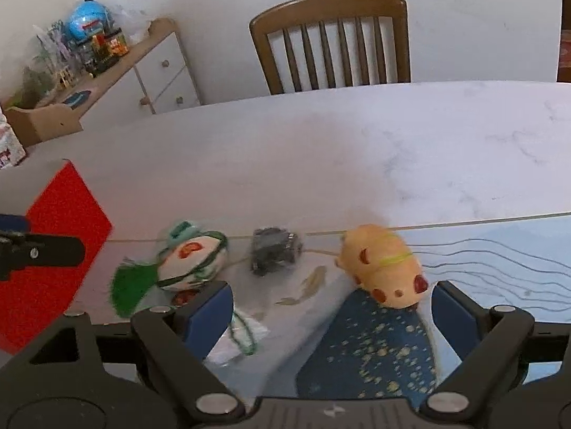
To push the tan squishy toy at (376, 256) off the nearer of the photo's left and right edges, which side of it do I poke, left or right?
left

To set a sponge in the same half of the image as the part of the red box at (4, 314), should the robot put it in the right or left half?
left

